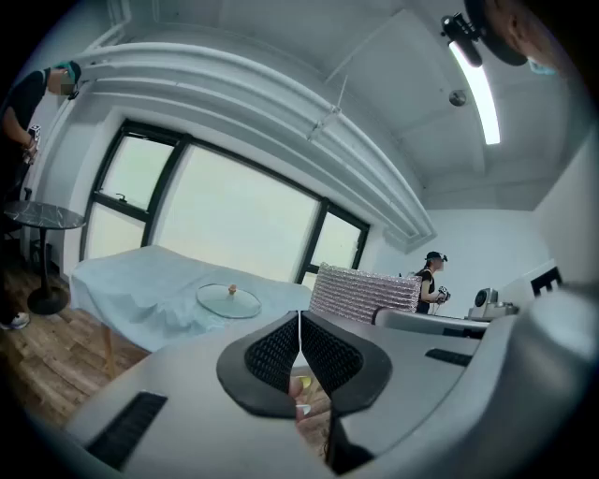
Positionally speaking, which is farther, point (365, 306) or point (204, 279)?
point (204, 279)

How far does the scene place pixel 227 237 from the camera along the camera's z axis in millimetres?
1383

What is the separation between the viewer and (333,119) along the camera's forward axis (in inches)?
32.10

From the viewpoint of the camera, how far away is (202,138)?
108.2 centimetres

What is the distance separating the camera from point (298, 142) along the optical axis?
46.91 inches

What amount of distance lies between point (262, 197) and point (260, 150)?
1.689 feet

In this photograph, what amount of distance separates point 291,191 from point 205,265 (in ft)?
3.959

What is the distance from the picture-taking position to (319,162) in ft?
4.461

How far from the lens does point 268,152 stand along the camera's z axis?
113.8 cm

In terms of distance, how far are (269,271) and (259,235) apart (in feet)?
1.431

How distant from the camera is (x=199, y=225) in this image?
1.258 metres

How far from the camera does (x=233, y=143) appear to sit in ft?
3.608

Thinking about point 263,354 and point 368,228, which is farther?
point 368,228

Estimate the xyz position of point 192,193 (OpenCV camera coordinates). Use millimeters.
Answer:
(-1083, -487, 1195)

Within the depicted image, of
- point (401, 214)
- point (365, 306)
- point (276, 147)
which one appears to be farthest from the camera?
point (401, 214)

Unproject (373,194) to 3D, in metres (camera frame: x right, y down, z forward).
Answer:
(0.949, -0.596, 1.619)

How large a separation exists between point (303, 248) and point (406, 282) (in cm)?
160.1

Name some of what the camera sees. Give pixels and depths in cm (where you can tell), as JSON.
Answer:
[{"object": "person", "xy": [433, 279]}, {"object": "lid", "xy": [229, 299], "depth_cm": 60.3}]
